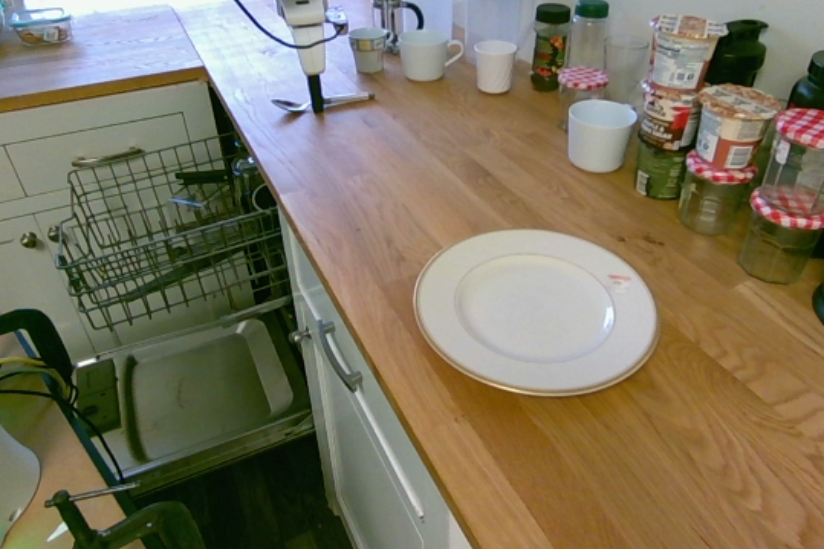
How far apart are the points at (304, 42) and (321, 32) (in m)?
0.03
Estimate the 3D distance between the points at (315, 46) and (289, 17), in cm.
5.8
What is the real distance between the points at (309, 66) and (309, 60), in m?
0.01
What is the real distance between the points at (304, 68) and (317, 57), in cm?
2.7
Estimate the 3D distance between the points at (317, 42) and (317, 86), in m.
0.11
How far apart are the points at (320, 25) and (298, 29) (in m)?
0.04
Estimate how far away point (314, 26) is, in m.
0.95
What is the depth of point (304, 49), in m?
0.95
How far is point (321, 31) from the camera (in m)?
0.95
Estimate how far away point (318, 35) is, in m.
0.94
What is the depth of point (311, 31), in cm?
94.3
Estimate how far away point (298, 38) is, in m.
0.94
